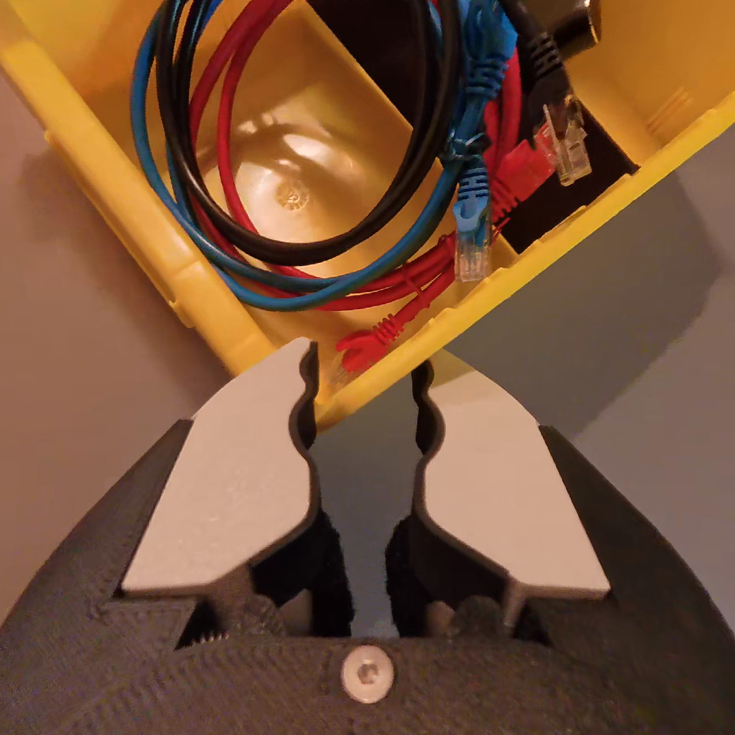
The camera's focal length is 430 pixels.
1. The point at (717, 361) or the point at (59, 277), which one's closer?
The point at (59, 277) is nearer the lens.
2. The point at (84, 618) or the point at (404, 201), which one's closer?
The point at (84, 618) is nearer the lens.
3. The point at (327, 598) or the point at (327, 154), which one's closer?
The point at (327, 598) is nearer the lens.
